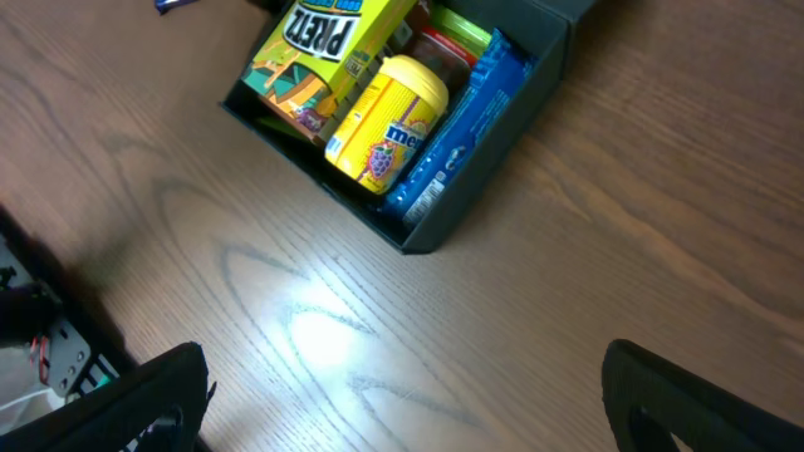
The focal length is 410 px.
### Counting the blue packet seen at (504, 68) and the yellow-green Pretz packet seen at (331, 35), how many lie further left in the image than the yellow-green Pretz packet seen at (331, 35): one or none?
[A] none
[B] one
[A]

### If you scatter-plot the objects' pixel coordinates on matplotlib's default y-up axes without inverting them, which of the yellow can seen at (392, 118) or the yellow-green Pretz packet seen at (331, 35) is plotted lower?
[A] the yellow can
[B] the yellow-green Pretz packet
[B]

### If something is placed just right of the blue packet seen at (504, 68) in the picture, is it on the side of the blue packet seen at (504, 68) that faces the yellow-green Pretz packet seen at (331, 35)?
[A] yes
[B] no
[B]

